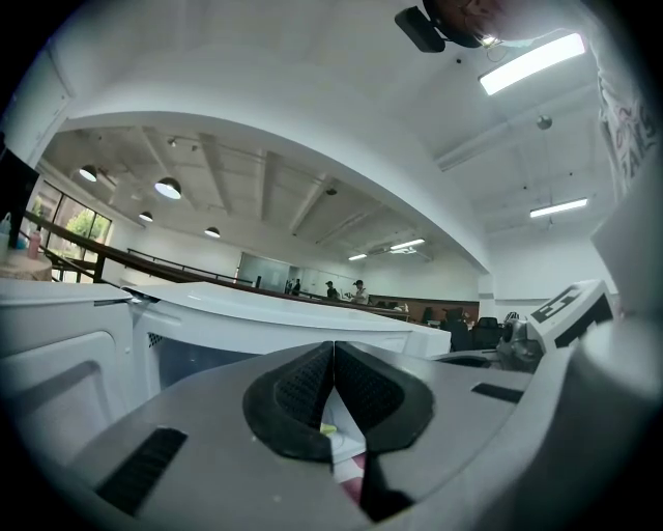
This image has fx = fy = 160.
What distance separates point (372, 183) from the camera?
Approx. 144.6 centimeters
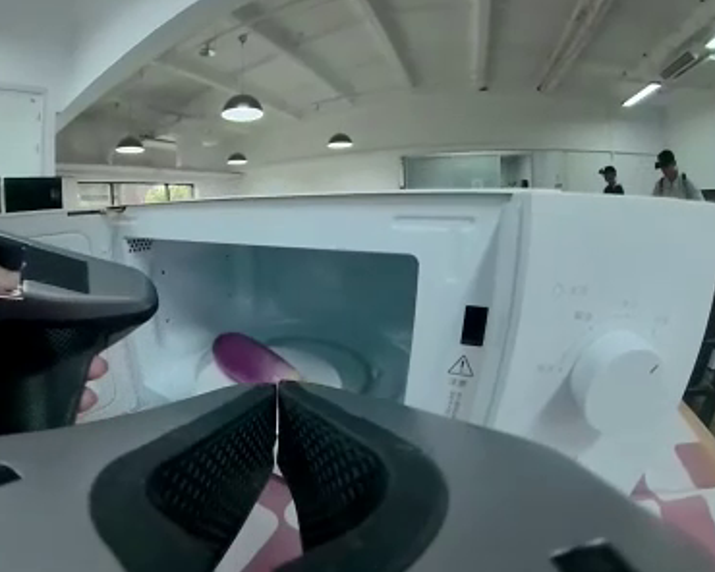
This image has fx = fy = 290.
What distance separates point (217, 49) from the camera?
Approx. 282.2 centimeters
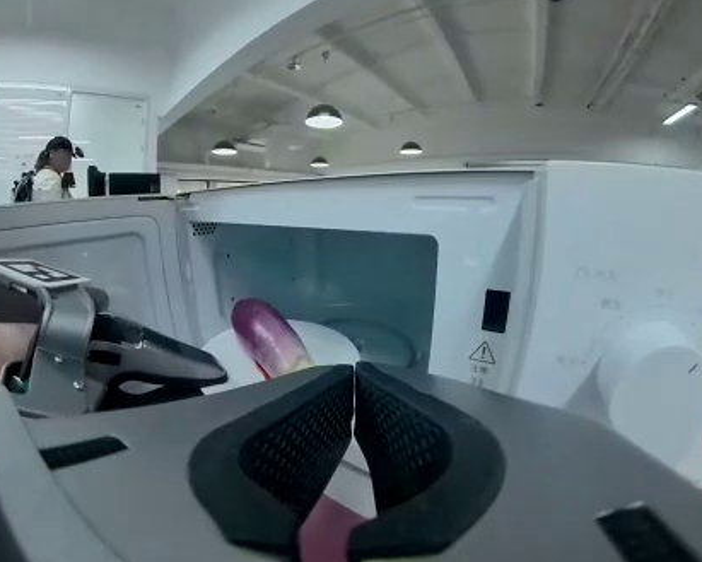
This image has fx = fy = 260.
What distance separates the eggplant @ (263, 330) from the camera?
Approx. 22.8 centimeters
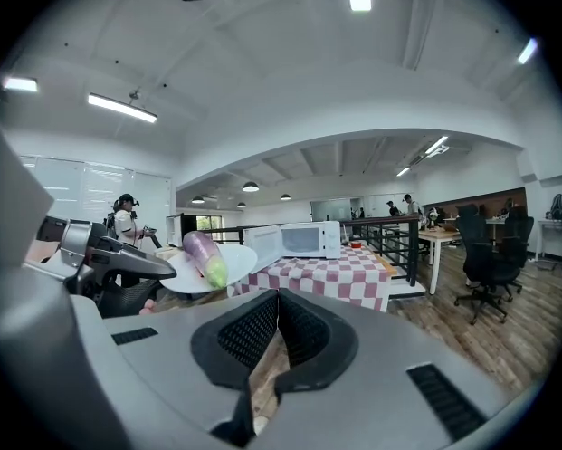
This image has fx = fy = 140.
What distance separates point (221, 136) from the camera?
Approx. 235.2 centimeters
